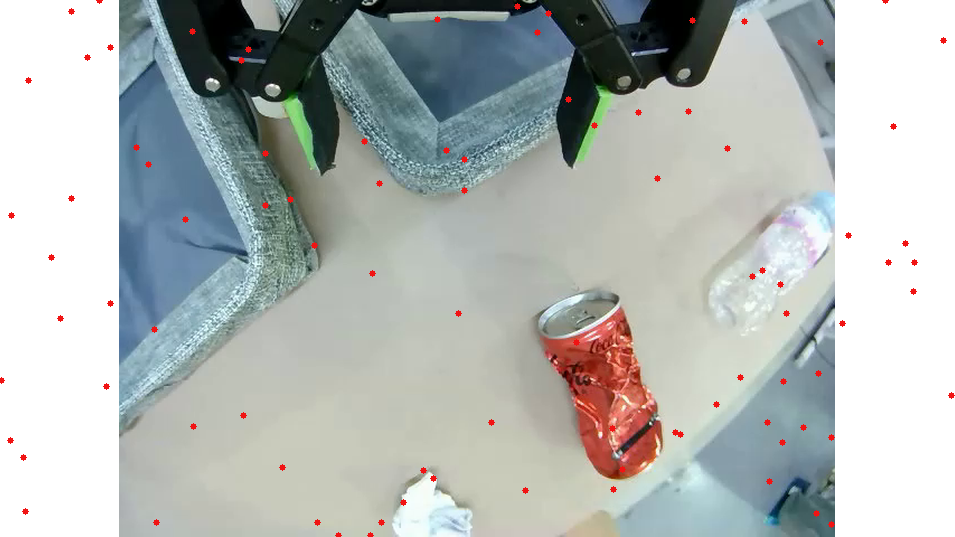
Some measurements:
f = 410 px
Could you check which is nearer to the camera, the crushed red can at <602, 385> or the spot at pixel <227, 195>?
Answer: the spot at pixel <227, 195>
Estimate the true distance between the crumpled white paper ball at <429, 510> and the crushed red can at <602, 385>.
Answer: 0.152 metres
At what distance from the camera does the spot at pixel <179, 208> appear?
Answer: 0.205 metres
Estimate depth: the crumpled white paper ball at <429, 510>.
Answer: 0.251 metres
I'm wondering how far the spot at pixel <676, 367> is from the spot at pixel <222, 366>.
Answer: 0.328 metres
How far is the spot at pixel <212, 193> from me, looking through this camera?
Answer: 0.207 metres
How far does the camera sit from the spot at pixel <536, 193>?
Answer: 0.249 metres
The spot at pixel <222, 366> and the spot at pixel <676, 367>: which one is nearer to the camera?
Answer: the spot at pixel <222, 366>
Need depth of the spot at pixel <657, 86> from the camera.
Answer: 0.255 metres
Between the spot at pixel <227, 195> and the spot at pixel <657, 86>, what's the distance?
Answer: 0.278 metres
